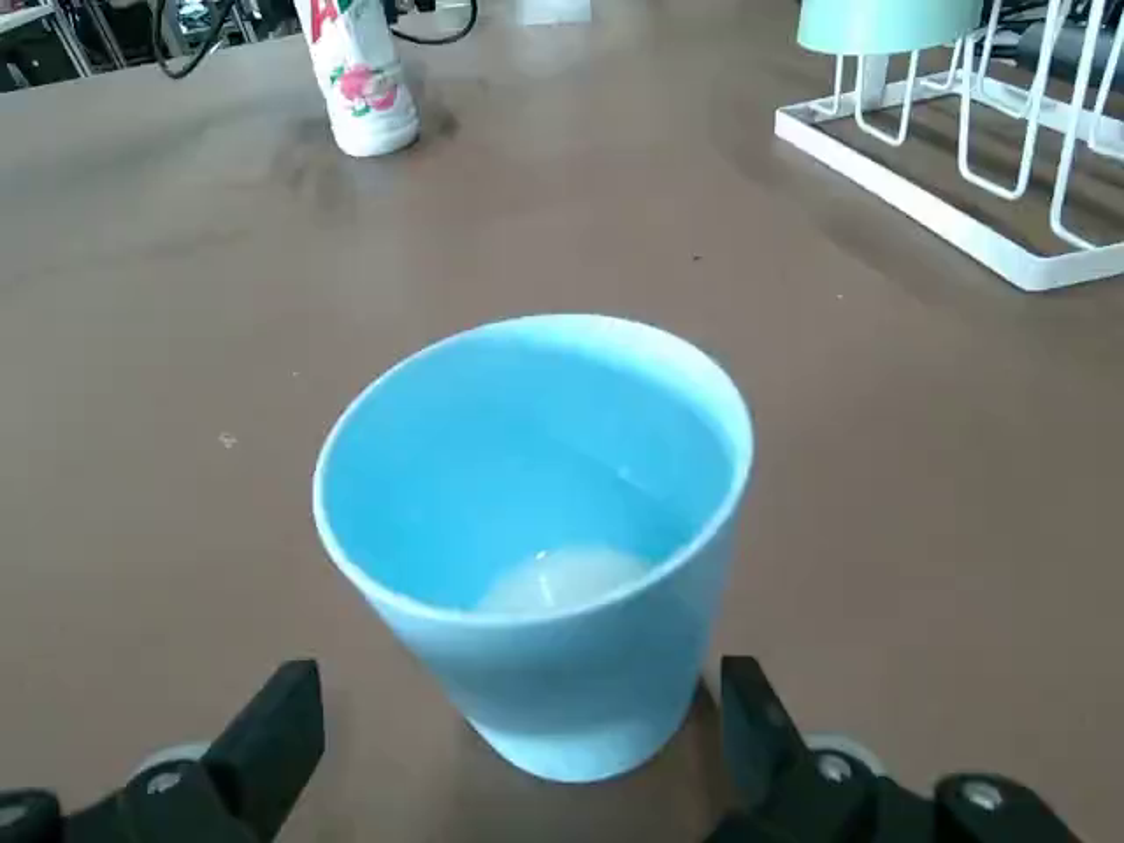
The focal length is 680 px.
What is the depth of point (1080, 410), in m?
0.22
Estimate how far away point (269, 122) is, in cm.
62.5
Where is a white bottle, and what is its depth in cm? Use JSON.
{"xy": [357, 65], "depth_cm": 47.3}
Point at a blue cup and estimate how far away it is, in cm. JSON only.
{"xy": [529, 439], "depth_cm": 16.1}
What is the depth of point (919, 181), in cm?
35.5
